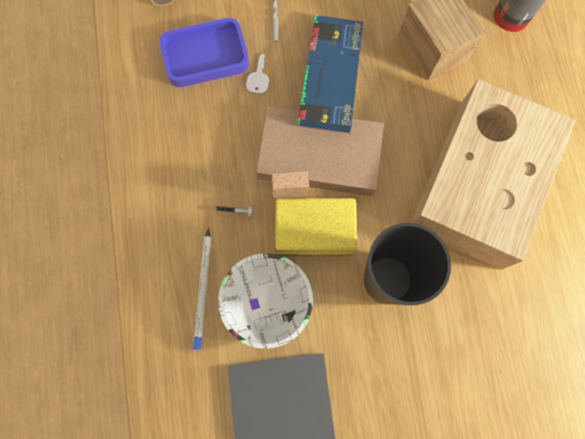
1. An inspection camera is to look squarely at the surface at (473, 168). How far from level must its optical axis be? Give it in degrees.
90 deg
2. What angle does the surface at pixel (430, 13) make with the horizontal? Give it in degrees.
0 deg
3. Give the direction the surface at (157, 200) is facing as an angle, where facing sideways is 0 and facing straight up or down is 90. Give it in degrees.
90 deg
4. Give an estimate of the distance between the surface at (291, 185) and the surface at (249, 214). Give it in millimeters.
71 mm
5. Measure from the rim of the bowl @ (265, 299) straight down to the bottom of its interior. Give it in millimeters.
34 mm
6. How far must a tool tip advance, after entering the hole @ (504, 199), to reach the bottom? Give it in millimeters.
3 mm
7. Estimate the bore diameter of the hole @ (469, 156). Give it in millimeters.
10 mm
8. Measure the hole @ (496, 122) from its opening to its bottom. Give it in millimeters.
41 mm
